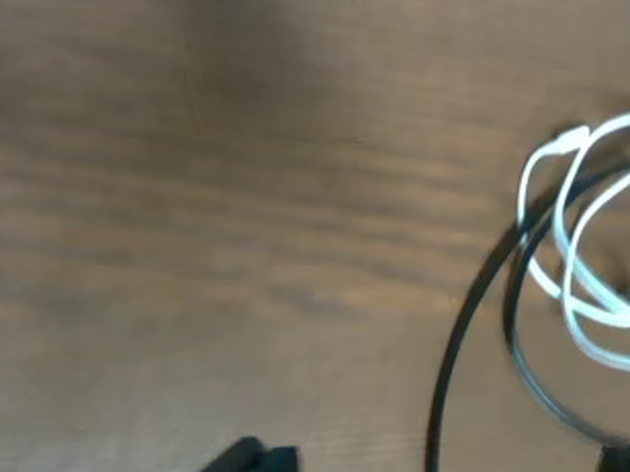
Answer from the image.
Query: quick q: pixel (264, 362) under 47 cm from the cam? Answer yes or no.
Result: Yes.
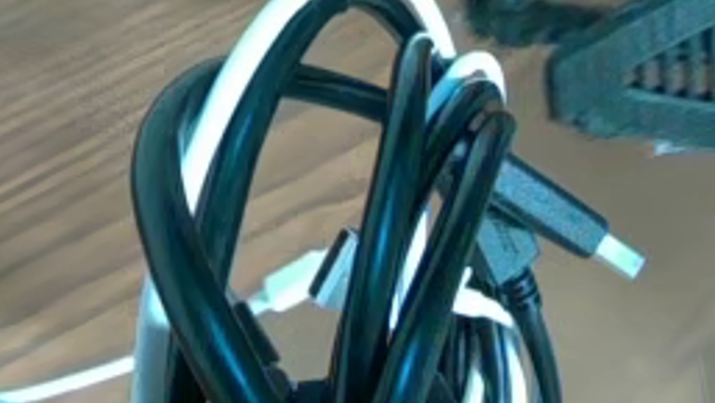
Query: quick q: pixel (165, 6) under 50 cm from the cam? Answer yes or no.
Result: Yes.
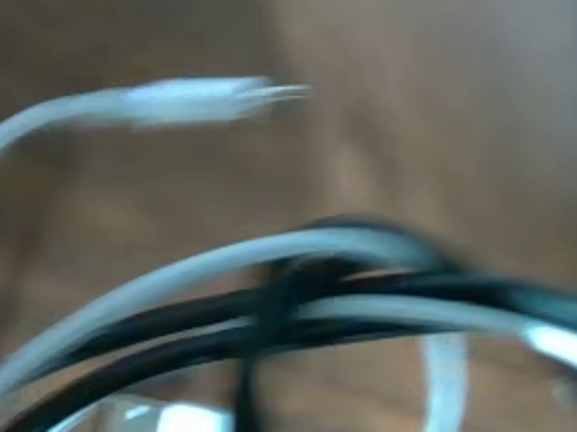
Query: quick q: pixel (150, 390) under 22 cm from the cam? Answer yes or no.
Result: Yes.
